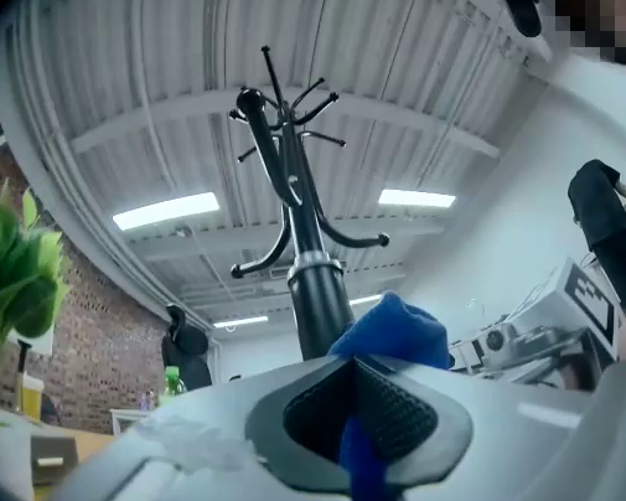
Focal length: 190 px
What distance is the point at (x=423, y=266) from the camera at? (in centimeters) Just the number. 393.3
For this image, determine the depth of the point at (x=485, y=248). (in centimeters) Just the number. 231.6
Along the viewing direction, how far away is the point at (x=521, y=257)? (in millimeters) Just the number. 1690
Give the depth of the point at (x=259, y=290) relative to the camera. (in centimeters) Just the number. 367.4
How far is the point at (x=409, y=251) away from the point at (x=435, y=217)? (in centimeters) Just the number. 120.3
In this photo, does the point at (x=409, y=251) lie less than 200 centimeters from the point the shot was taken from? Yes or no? no
